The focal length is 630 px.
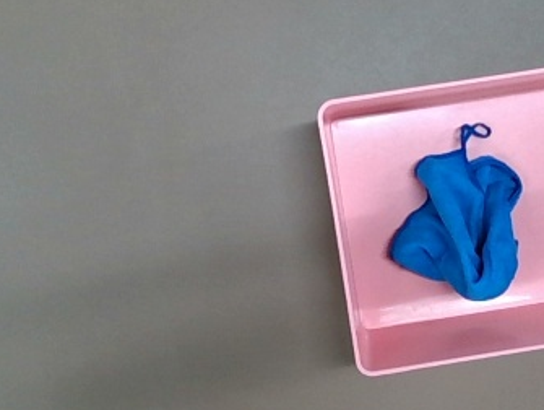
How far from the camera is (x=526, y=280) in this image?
2.021ft

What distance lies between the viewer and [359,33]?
0.60 meters

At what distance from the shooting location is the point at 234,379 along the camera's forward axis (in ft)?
2.15

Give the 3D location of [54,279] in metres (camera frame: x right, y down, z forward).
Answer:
(-0.220, 0.076, 0.659)

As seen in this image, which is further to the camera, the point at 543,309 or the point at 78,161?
the point at 78,161

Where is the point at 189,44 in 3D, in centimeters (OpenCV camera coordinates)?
(-7.8, -15.4, 62.1)

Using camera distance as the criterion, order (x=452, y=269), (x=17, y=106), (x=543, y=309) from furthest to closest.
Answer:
(x=17, y=106), (x=543, y=309), (x=452, y=269)

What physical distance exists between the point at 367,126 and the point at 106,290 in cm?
31.2

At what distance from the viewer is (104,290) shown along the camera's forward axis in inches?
25.84

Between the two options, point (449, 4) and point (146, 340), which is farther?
point (146, 340)

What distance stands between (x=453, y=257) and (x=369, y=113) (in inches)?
6.35

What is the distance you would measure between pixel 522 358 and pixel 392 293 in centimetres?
15.4

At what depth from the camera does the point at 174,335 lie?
0.66 meters

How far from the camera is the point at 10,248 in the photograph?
2.165 feet

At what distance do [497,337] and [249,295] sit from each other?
248 mm

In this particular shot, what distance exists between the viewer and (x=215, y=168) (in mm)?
632

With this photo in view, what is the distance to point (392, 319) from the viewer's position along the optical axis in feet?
2.08
